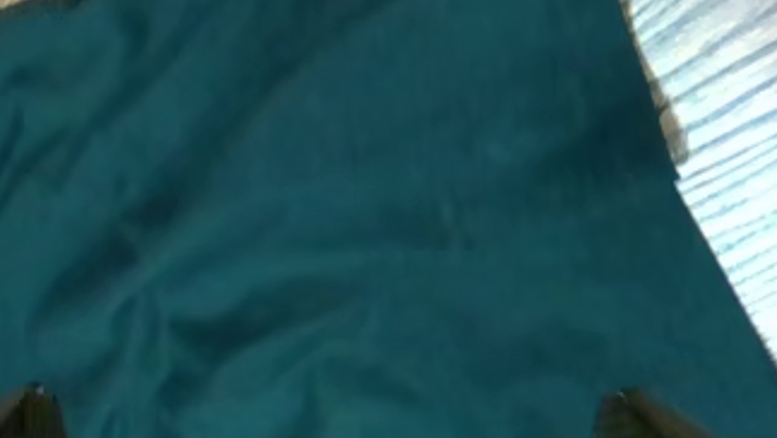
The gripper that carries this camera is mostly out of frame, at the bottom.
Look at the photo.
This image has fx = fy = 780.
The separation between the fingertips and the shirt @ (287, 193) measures 24.1 cm.
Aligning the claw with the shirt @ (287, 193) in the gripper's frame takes 1.8 cm left and 8.8 cm down.
